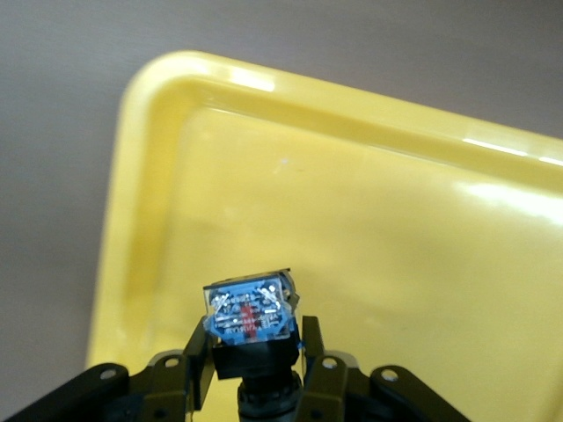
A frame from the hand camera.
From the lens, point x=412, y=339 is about 0.22m away.
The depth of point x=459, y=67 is 0.19m.
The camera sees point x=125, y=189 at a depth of 0.18m.
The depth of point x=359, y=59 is 0.19m.
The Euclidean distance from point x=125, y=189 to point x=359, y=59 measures 0.15m.
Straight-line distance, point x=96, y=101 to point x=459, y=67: 0.21m.
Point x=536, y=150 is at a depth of 0.18m.
